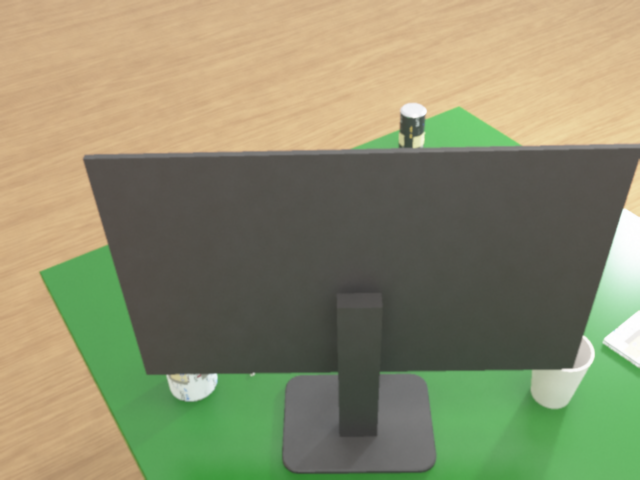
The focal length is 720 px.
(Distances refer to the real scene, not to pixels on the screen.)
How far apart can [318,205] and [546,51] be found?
10.246 ft

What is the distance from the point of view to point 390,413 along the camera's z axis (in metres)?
1.07

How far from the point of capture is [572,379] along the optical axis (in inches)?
40.17

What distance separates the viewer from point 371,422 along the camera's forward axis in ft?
3.34

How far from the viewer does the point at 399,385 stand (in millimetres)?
1109

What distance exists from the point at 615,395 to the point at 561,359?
0.643 ft

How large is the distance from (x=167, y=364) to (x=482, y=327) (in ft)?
1.39

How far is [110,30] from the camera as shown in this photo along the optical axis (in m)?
3.89

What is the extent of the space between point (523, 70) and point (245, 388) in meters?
2.75

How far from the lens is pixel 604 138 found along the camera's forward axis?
116.86 inches

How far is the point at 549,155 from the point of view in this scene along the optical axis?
29.53 inches

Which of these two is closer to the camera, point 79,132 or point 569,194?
point 569,194

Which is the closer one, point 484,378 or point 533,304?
point 533,304

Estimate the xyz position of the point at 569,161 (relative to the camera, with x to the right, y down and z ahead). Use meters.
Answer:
(0.263, -0.083, 0.755)

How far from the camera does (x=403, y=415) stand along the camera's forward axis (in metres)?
1.07

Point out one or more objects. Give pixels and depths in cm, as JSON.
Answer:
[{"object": "can", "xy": [412, 126], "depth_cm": 148.6}]

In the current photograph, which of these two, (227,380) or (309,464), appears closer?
(309,464)

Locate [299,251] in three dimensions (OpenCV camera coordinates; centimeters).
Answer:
(-2.4, 1.3, 84.1)
